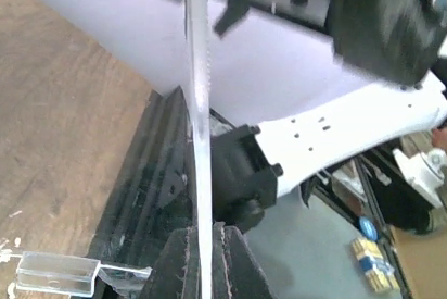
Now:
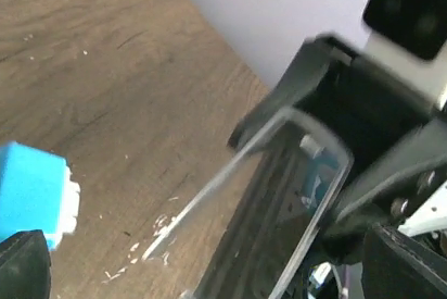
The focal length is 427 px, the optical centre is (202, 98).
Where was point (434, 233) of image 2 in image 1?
[323, 177]
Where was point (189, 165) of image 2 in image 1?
[34, 168]
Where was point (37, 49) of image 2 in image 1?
out of view
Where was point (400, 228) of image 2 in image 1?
[281, 180]
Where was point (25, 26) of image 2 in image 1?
out of view
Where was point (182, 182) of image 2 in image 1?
[26, 190]
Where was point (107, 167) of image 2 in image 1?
out of view
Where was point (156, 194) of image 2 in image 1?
out of view
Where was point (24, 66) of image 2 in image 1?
out of view
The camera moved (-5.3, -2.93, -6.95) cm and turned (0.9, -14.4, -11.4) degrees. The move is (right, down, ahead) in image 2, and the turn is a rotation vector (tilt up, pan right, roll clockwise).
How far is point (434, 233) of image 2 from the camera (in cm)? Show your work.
Match in image 1: (323, 177)
Lens distortion: small
With the camera's turn undone = (323, 177) rotated by (-0.9, 14.4, 11.4) degrees = (429, 229)
Disparity in x = 429 − 434 = -5 px, too small to triangulate
Estimated depth ≈ 89.0 cm
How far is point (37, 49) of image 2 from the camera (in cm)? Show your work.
Match in image 1: out of view, so can't triangulate
Estimated depth ≈ 45.9 cm
